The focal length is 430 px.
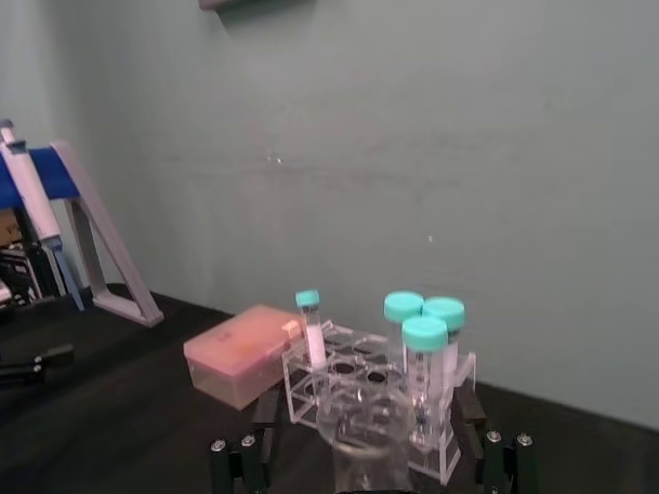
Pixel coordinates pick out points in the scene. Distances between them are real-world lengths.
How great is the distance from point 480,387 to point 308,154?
0.546 metres

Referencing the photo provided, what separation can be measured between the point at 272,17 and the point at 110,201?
2.627 feet

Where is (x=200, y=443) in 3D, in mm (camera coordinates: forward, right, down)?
(396, -120, 184)

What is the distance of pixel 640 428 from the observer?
0.360 m

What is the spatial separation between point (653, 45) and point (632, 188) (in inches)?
6.77

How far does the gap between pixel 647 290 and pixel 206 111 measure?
2.870ft

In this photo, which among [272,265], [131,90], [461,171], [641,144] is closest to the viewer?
[641,144]

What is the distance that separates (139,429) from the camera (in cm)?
42.1

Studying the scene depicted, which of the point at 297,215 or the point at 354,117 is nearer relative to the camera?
the point at 354,117

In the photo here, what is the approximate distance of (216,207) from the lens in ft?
3.345

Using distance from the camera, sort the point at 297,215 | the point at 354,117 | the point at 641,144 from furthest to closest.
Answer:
1. the point at 297,215
2. the point at 354,117
3. the point at 641,144

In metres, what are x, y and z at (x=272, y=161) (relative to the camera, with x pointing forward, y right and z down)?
(0.880, -0.118, -0.176)

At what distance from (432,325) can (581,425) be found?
0.183m

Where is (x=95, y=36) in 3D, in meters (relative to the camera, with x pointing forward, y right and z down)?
(1.067, -0.584, -0.527)

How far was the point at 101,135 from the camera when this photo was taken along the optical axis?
119.6 centimetres

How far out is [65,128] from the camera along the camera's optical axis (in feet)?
4.228

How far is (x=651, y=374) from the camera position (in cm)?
60.7

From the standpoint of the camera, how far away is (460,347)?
2.526ft

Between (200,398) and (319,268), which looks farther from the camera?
(319,268)

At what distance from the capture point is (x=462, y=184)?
677mm

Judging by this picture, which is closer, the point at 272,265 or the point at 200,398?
the point at 200,398

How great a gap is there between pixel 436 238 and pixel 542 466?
438mm

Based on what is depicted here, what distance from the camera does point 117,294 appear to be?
748 mm
